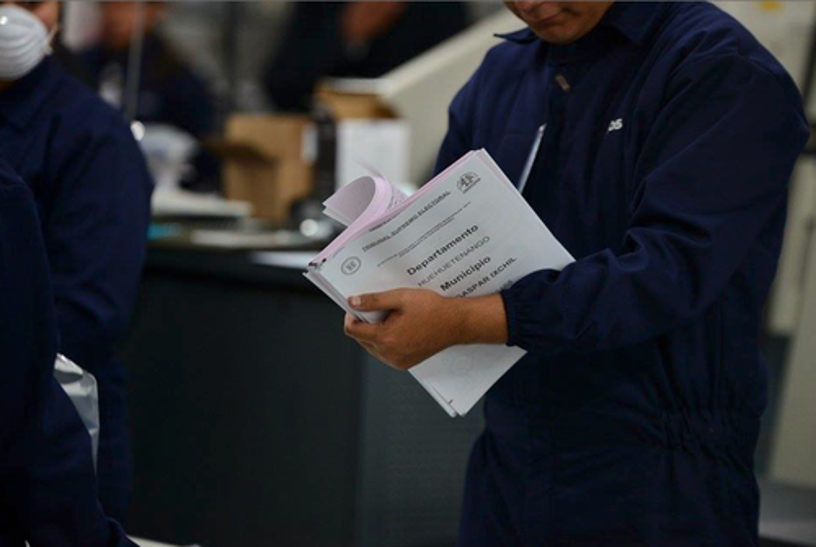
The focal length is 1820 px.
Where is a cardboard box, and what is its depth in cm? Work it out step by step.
Position in the image: (266, 162)
Endpoints: (250, 115), (284, 221)
Size in the image = √((284 - 250)² + (221 - 115)²) = 111 px
True size ≈ 28.0 cm
Distance = focal length · true size / size in the image = 1820 · 28.0 / 111 = 459.1 cm
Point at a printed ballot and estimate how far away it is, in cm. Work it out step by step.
Position in the image: (439, 258)
Endpoints: (358, 180), (521, 350)
Size in the image = √((521 - 358)² + (350 - 180)²) = 236 px
True size ≈ 27.0 cm
Distance = focal length · true size / size in the image = 1820 · 27.0 / 236 = 208.2 cm
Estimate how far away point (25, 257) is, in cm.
178.1
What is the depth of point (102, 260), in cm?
271.8
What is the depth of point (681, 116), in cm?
216.2
